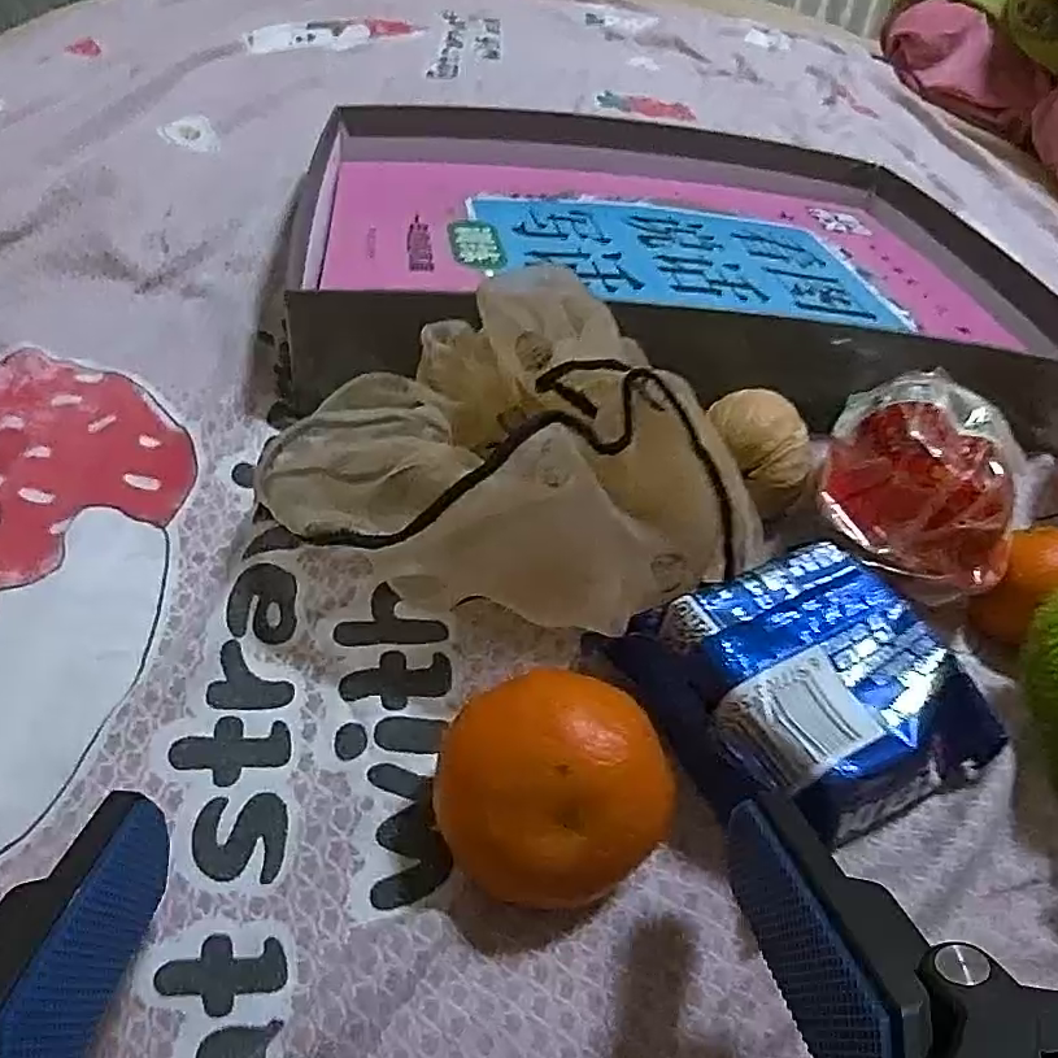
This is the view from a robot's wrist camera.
1. Which way, up or down in the image, would the blue snack pack have to slide to end up at the walnut?
up
2. To get the orange at pixel <551, 791> over to the walnut, would it have to move closer to the camera or farther from the camera?
farther
3. Moving the walnut horizontally to reach the orange at pixel <551, 791>: right or left?
left
